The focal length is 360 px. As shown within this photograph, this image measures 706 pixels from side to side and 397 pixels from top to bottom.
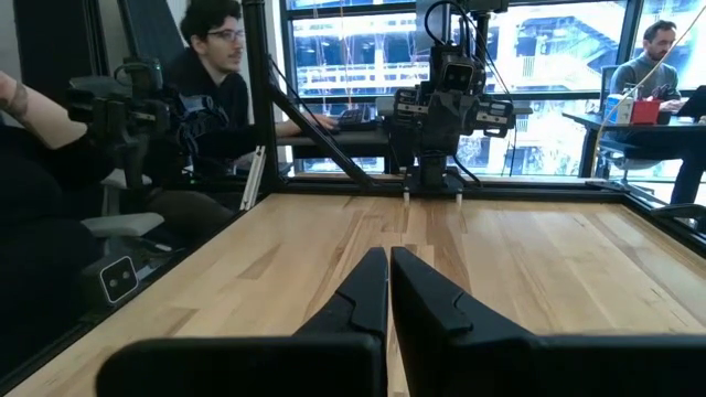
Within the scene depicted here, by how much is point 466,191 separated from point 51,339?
69.4 centimetres

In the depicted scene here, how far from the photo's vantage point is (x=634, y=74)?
2333 mm

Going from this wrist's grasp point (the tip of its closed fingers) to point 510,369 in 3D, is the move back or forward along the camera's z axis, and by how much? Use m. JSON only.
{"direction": "back", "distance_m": 0.069}

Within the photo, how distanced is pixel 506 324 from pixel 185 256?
0.560 m

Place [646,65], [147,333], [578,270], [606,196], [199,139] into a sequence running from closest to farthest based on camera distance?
[147,333], [578,270], [606,196], [199,139], [646,65]

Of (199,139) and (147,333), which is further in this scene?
(199,139)

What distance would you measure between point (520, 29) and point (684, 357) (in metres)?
3.824

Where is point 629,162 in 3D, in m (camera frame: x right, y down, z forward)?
(1.802, -0.235, 2.376)

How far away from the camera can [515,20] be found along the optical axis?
3.216m

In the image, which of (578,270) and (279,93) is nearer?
(578,270)

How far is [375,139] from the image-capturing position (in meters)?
1.128

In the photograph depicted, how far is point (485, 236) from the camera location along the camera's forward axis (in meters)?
0.577

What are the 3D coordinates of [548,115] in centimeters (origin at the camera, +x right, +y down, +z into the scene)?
(171.0, -75.0, 323.4)

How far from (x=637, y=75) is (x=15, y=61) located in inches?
126.84

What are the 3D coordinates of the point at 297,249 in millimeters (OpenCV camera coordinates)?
(-98, 80, 552)

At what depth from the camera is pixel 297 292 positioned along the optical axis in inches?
17.34

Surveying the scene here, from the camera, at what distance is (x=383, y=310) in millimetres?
67

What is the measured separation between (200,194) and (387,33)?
9.835 feet

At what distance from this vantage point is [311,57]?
350.7cm

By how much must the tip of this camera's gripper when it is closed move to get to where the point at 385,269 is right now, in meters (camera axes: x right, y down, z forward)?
(-0.005, -0.001, -0.022)

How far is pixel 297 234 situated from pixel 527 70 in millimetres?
3434

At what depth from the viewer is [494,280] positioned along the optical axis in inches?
17.87

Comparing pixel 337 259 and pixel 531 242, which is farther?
pixel 531 242

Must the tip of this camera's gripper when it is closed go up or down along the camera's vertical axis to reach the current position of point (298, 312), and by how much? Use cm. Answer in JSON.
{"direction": "down", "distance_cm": 11.1}

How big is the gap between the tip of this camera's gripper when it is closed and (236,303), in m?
0.365

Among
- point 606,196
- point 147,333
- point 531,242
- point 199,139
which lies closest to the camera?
point 147,333

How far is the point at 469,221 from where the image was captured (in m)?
0.638
